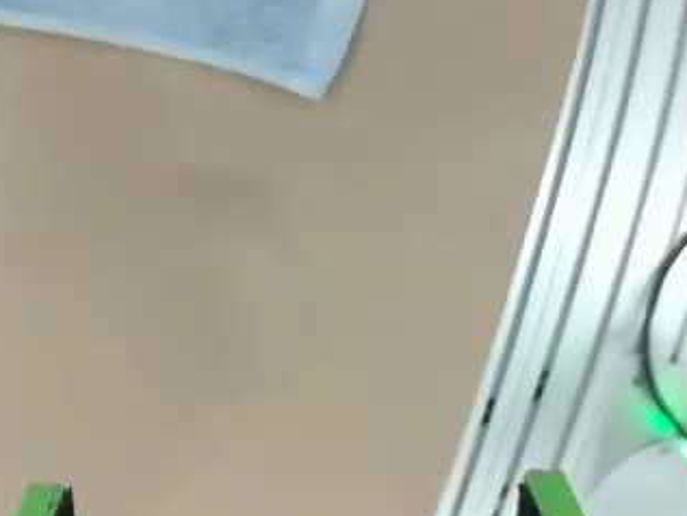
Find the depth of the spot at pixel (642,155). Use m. 0.485
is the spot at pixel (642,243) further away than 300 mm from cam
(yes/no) Yes.
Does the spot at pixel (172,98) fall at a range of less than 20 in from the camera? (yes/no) Yes.
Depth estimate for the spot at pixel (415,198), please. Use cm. 34.8
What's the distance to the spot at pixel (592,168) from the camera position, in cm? 48.6
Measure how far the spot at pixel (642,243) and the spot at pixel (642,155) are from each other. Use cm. 5.9
